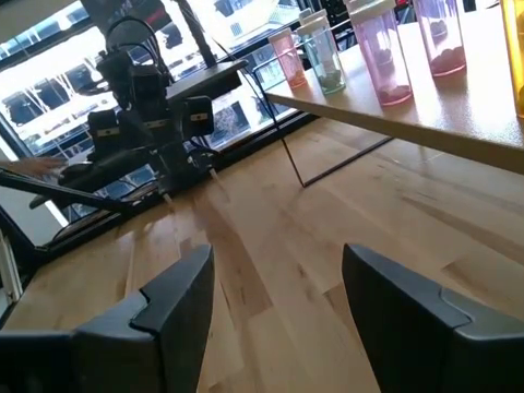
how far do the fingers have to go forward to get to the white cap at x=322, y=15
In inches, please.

13.5 inches

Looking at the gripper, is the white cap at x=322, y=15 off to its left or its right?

right

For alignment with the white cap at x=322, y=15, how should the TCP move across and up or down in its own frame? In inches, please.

2.7 inches to the right; 4.2 inches up

